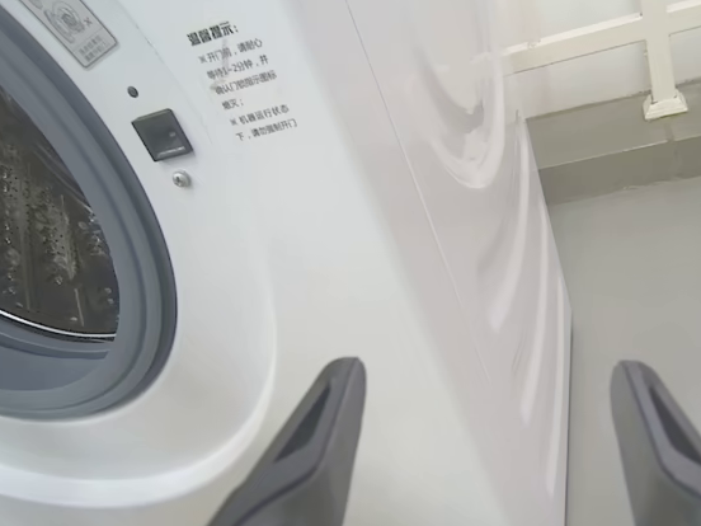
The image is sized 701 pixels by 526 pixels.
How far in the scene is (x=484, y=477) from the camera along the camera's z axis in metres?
0.375

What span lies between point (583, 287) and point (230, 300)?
0.635 m

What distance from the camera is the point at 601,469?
59.6 cm

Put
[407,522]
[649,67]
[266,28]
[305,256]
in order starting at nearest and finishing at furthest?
[266,28]
[305,256]
[407,522]
[649,67]

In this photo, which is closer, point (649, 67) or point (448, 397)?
point (448, 397)

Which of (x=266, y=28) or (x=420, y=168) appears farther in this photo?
(x=420, y=168)

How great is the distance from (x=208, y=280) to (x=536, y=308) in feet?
1.109

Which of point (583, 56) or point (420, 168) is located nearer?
point (420, 168)

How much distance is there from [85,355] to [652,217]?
0.821m

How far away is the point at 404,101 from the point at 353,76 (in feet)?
0.184

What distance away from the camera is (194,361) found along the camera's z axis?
1.365 ft

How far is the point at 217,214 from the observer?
34.3 cm

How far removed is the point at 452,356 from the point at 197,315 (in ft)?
0.510

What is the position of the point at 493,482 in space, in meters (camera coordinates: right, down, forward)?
(0.089, 0.140, 0.380)

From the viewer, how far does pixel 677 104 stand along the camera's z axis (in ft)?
3.488

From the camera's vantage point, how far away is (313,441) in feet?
0.284

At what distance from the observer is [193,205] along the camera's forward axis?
0.345m

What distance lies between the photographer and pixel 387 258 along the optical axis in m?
0.305

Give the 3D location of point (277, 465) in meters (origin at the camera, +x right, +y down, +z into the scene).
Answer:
(-0.010, 0.027, 0.084)

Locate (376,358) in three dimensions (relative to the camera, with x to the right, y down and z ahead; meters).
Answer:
(0.013, 0.053, 0.343)

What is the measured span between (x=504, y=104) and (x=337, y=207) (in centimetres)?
36.4

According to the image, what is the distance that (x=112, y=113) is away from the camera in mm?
331

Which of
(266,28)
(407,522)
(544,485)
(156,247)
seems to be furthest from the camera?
(544,485)
